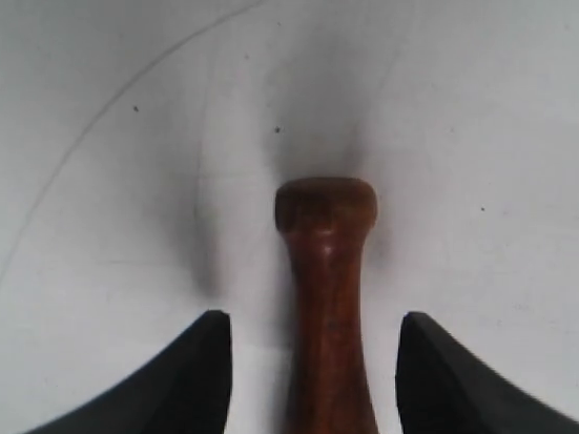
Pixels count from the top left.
Report fingertip-to-pestle at (329,346) range.
=> about 0.010m
